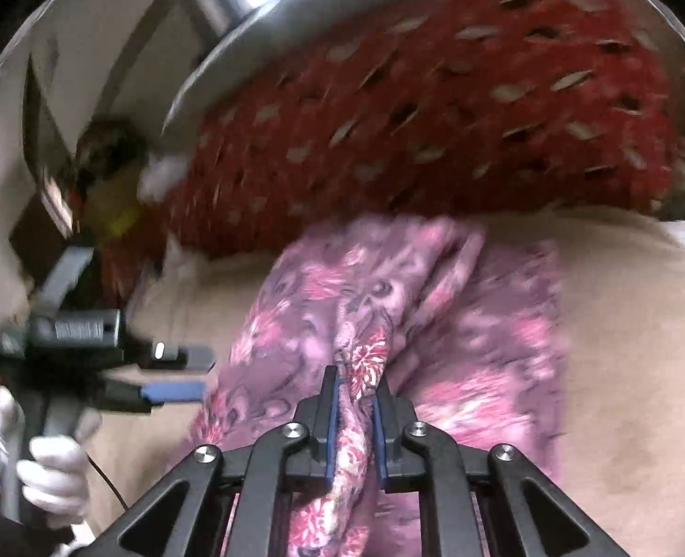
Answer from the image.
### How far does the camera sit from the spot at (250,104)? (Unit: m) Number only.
0.365

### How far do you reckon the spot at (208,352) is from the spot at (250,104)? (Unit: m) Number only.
0.355

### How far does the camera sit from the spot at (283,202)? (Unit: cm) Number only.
47.2

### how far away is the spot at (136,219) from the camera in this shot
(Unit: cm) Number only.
83.1

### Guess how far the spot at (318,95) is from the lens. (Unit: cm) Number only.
32.4

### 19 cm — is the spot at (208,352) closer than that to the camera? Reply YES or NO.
NO

